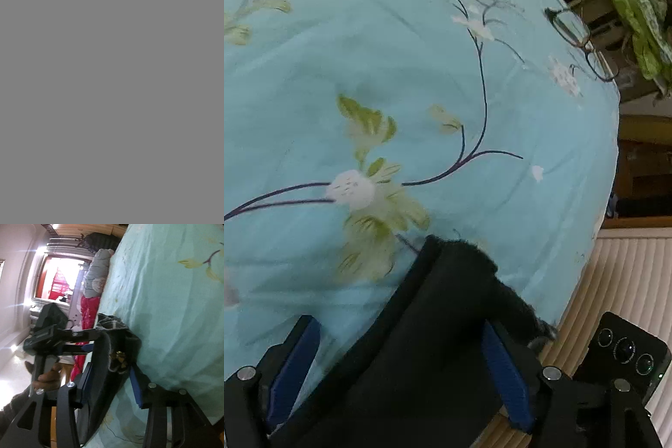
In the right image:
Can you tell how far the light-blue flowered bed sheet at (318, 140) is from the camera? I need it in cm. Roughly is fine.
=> The range from the camera to the light-blue flowered bed sheet at (318, 140) is 11 centimetres.
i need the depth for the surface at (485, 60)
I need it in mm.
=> From where the picture was taken, the surface at (485, 60) is about 174 millimetres away.
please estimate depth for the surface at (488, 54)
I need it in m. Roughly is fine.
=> Measured from the camera, the surface at (488, 54) is 0.18 metres away.
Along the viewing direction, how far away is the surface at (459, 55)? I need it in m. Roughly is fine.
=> From the viewpoint of this photo, the surface at (459, 55) is 0.16 metres away.
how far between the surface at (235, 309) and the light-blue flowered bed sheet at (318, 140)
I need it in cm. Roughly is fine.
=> The light-blue flowered bed sheet at (318, 140) lies at a distance from the surface at (235, 309) of about 9 centimetres.
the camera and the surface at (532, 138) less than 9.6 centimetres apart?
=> no
